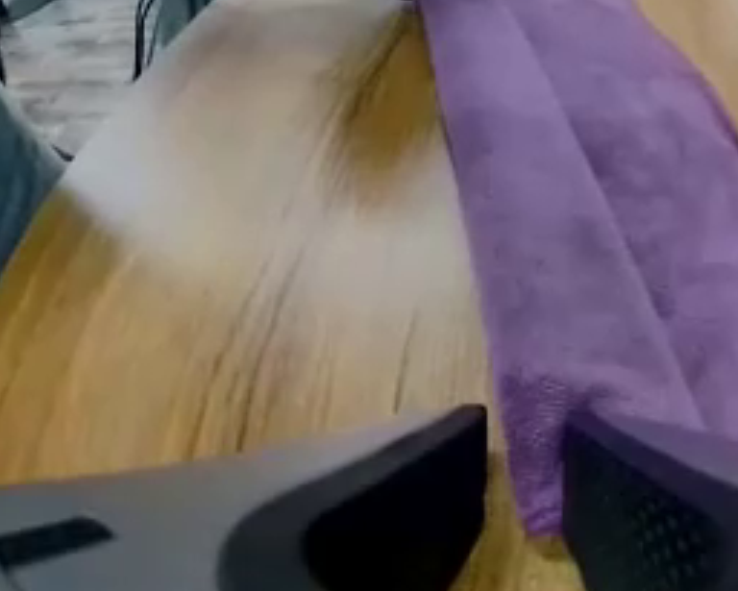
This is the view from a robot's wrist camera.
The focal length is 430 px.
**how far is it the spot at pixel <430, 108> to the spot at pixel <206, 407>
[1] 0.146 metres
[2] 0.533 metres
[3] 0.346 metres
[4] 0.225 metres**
1

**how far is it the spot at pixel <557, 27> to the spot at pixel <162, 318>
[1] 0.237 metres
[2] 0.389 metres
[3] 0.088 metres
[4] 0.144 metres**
1

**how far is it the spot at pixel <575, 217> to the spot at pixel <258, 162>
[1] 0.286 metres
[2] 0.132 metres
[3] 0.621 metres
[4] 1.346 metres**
2

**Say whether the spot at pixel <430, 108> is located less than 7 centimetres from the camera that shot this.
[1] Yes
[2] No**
2

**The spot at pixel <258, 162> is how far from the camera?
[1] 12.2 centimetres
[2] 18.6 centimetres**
2

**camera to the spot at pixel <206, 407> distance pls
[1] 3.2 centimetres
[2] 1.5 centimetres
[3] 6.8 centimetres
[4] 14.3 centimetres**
4

